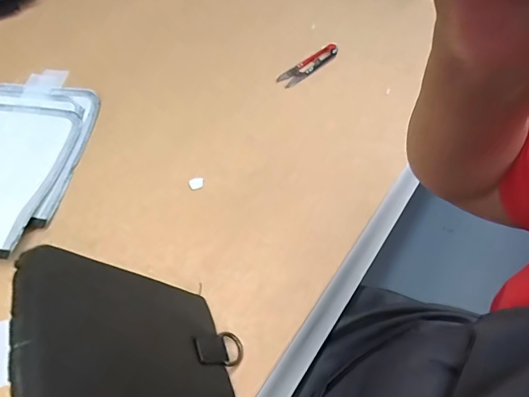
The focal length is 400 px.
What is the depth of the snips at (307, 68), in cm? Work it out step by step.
Edges: (278, 82), (337, 45)
Physical size ≈ 9.7 cm
Size in pixels = √((337 - 278)² + (82 - 45)²) = 70 px
Distance = focal length × physical size / size in pixels = 400 × 9.7 / 70 = 55.4 cm
